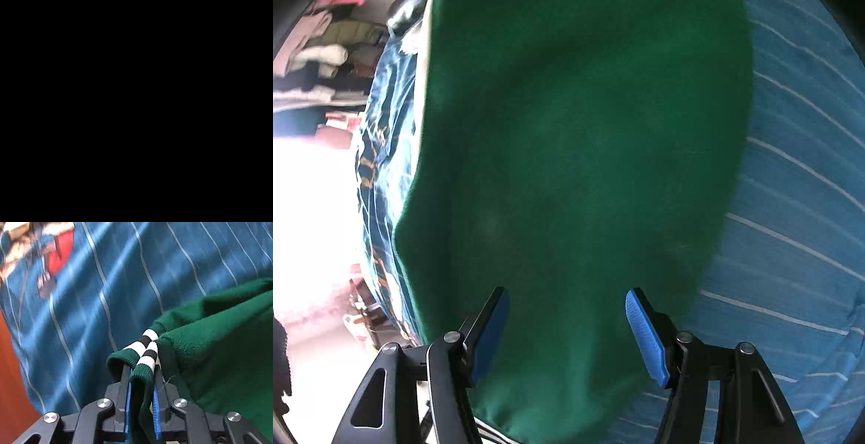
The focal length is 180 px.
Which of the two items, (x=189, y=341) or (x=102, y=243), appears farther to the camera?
(x=102, y=243)

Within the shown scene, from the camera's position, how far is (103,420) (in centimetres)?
7.4

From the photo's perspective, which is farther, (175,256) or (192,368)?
(175,256)

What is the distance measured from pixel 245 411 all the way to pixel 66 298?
0.267m

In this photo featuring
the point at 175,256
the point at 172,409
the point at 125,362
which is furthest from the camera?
the point at 175,256

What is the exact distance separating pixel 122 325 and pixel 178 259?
0.112 m

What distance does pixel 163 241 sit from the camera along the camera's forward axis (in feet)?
0.702

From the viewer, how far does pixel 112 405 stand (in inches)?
3.12

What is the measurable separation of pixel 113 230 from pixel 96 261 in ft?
0.186

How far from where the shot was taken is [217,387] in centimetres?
18.0

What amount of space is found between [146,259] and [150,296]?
0.159ft

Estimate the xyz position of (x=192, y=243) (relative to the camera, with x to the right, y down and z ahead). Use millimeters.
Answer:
(82, -129, 222)

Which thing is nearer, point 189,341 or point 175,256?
point 189,341

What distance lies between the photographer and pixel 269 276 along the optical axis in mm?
229

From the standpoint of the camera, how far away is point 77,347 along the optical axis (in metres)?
0.174

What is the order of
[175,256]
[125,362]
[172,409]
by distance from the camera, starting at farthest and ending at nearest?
1. [175,256]
2. [125,362]
3. [172,409]

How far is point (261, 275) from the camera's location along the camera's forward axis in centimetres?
22.4

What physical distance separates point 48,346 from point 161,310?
0.435 ft

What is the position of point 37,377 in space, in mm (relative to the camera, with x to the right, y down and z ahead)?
(-114, 53, 173)

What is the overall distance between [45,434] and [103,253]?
7.87 inches

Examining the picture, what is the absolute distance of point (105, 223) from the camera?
21.0 cm

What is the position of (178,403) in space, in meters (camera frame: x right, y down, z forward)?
(0.020, 0.035, 0.079)

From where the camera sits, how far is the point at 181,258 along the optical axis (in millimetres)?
209
